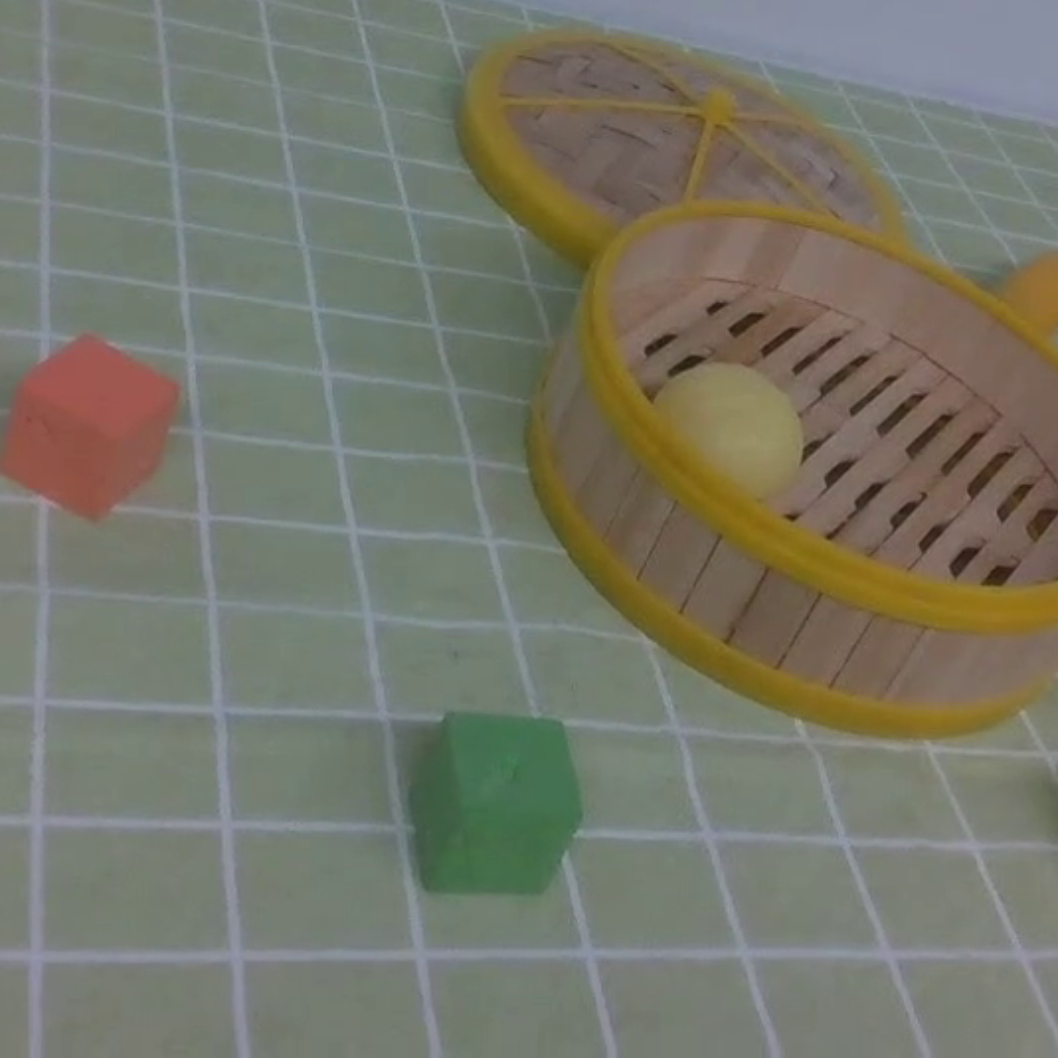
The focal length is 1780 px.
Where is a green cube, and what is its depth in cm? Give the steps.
Location: (495, 784)
Opposite edges: (494, 892), (498, 714)
Span in the image = sqrt((498 - 494)^2 + (892 - 714)^2) = 178 px
Physical span ≈ 4.8 cm
Depth = focal length * physical span / span in the image = 1780 * 4.8 / 178 = 48.0 cm
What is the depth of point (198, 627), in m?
0.532
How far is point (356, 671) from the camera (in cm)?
54.2
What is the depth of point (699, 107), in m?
0.848
